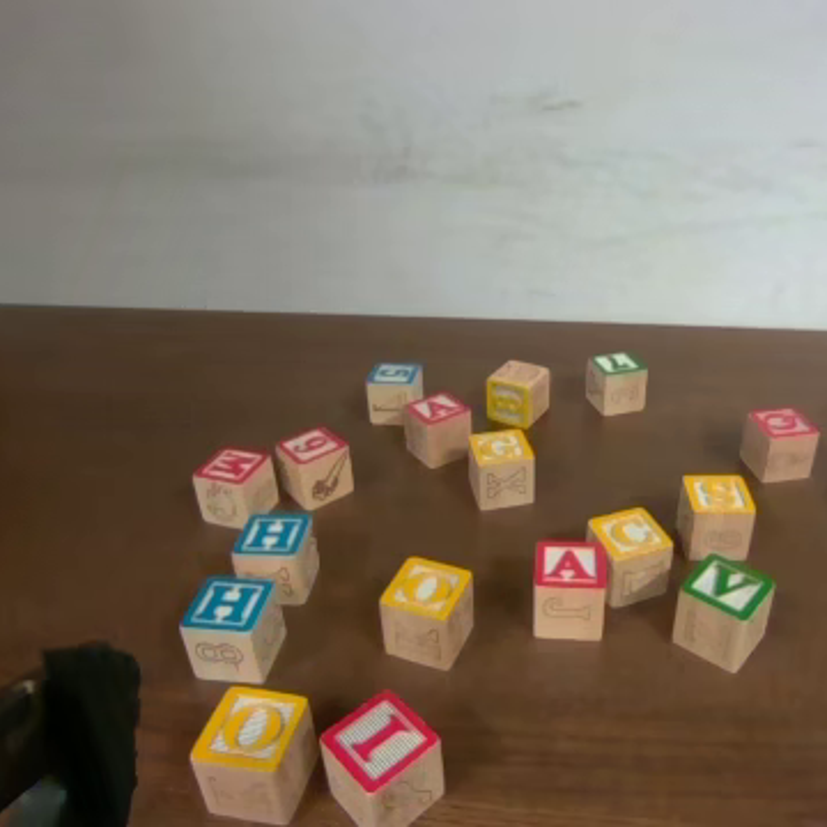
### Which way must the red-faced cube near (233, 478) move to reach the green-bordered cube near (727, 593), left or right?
right

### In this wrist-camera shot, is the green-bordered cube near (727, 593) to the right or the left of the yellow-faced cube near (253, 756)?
right

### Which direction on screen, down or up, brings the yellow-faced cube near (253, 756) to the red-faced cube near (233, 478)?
up

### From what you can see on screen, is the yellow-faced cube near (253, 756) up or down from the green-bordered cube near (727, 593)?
down

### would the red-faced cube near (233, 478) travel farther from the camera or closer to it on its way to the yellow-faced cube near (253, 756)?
closer

